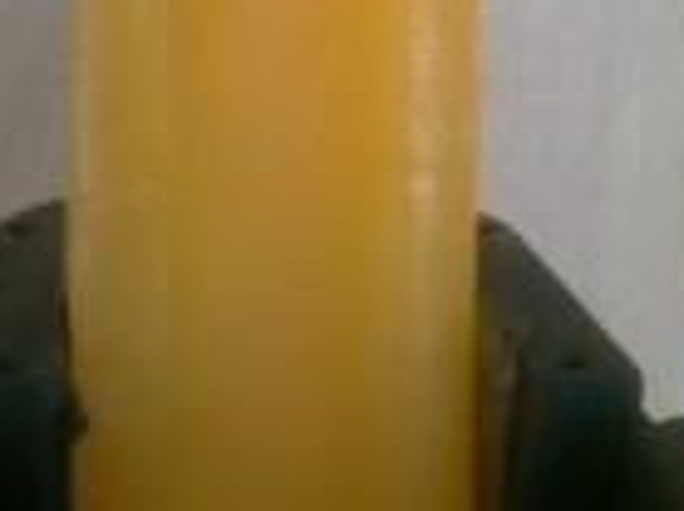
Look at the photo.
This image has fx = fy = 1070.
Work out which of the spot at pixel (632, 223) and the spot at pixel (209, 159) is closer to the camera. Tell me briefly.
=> The spot at pixel (209, 159).
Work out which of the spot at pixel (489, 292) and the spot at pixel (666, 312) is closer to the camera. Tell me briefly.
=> The spot at pixel (489, 292).
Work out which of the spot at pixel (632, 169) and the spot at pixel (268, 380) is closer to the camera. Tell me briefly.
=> The spot at pixel (268, 380).
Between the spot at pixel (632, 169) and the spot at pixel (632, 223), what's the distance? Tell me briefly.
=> ~0.4 in
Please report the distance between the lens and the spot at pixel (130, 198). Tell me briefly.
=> Looks like 2.7 in.
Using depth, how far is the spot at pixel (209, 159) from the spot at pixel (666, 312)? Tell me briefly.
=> About 6.0 in, straight-line.
